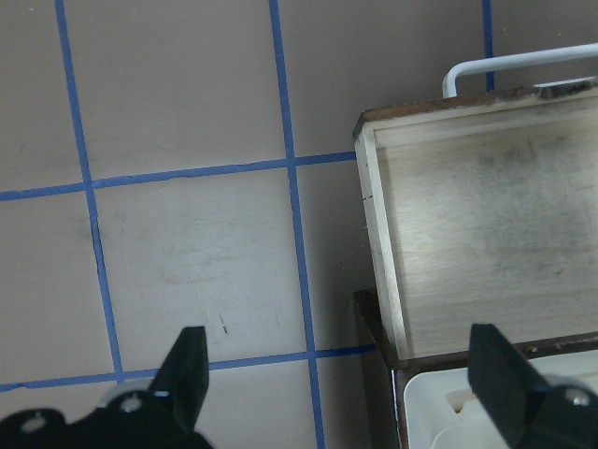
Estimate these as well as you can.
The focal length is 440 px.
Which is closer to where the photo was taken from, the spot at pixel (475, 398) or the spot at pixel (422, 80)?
Going with the spot at pixel (475, 398).
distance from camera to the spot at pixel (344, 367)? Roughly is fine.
Its depth is about 0.54 meters.
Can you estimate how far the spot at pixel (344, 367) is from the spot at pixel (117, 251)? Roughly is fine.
Estimated: 0.31 meters.
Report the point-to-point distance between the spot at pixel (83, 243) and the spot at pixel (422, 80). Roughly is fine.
I'd say 0.45 meters.
